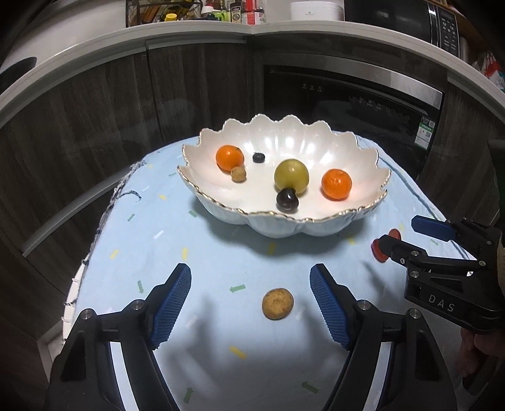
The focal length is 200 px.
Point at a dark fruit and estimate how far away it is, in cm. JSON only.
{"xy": [286, 199], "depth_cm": 22.8}
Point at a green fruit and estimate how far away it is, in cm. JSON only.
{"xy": [291, 174], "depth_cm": 23.8}
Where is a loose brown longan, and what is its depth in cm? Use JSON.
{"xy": [278, 303], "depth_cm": 14.4}
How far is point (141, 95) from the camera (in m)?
0.375
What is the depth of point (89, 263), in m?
0.179
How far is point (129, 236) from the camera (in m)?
0.218
